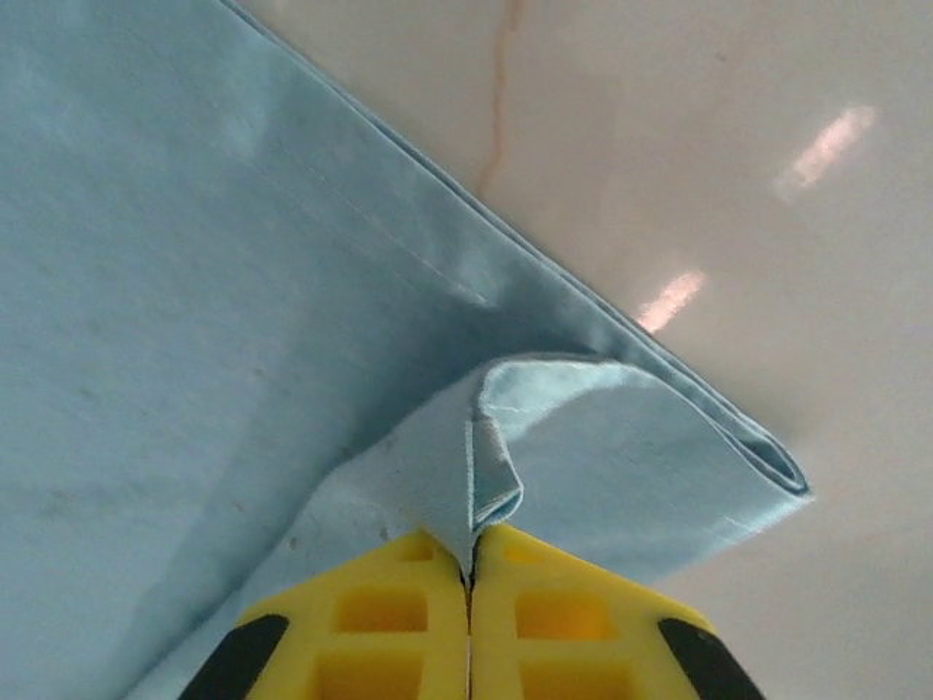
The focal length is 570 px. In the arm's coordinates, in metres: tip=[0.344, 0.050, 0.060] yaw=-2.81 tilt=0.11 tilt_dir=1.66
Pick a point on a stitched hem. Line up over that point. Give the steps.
Stitched hem: at (438, 263)
Going straight down, the gripper lands at: (475, 423)
Error right in the image ≈ -0.008 m
Error up in the image ≈ 0.031 m
Image right, in the arm's axes = (cos(yaw), sin(yaw)) = (cos(-2.81), sin(-2.81)) = (-0.946, -0.326)
Image up, in the arm's axes = (-sin(yaw), cos(yaw)) = (0.326, -0.946)
Move = error right × image right + error up × image up = -0.008 × (-0.946, -0.326) + 0.031 × (0.326, -0.946) = (0.018, -0.027) m
Goal = tip + move = (0.344, 0.050) + (0.018, -0.027) = (0.362, 0.023) m
Length of the move = √(0.018² + (-0.027)²) = 0.032 m
Lined up before the move (within 0.02 m)? 0.032 ≥ 0.02, so no
